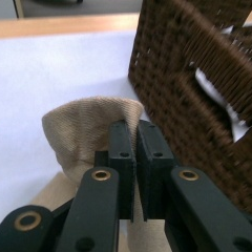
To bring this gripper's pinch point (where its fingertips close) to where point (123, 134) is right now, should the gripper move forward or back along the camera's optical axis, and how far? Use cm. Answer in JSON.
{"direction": "back", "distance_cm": 1.8}

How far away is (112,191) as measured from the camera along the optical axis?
64 millimetres

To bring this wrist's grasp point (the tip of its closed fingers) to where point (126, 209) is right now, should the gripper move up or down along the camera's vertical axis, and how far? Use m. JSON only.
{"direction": "down", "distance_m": 0.023}

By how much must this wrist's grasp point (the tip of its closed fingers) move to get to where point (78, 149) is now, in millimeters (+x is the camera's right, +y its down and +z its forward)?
(-30, 7, 24)

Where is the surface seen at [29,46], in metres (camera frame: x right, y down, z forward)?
(-0.142, -0.117, 0.326)

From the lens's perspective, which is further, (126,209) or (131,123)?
(131,123)

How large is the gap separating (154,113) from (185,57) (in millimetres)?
79

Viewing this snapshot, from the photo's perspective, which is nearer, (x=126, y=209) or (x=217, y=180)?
(x=126, y=209)

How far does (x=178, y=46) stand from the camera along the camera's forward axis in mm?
194

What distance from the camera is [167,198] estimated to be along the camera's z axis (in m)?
0.08

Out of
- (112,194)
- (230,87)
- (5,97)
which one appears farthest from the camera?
(5,97)

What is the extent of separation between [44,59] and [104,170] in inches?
11.11

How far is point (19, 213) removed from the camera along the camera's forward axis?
5.6 cm

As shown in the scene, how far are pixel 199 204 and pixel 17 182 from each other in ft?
0.60

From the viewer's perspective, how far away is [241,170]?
15.9 centimetres

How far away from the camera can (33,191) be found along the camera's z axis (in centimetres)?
19.5

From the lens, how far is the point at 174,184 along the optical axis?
0.230 ft

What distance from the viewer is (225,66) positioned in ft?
0.50

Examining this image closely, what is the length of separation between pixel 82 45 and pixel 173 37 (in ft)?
0.62

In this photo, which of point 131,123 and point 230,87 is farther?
point 230,87

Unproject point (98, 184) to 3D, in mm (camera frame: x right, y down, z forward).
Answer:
(-8, 17, 67)

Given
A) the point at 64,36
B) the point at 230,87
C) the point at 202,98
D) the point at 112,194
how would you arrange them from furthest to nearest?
the point at 64,36, the point at 202,98, the point at 230,87, the point at 112,194

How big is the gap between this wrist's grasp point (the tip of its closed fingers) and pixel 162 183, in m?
0.04

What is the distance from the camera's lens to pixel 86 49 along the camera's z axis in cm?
33.9

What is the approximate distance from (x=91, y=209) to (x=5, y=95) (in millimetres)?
250

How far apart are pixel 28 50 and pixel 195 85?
24.5cm

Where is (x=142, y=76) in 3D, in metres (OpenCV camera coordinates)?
(0.018, -0.058, 0.266)
